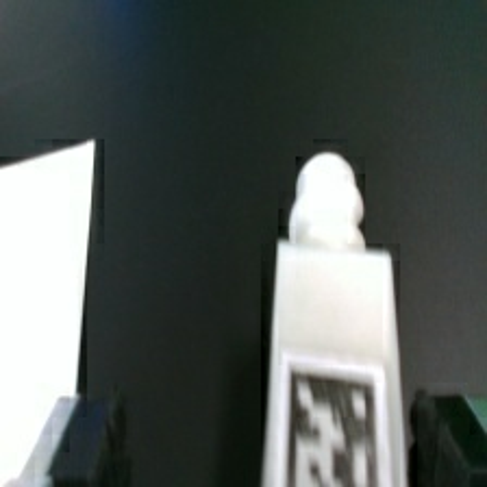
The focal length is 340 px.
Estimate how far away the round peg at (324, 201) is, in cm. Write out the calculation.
Physical span ≈ 2.1 cm
Edges: (294, 201), (361, 201)
Span in the image = 361 − 294 = 67 px
Depth = focal length × physical span / span in the image = 340 × 2.1 / 67 = 10.7 cm
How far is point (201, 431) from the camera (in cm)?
11.1
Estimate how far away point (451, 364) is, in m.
0.113
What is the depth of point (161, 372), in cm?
11.8
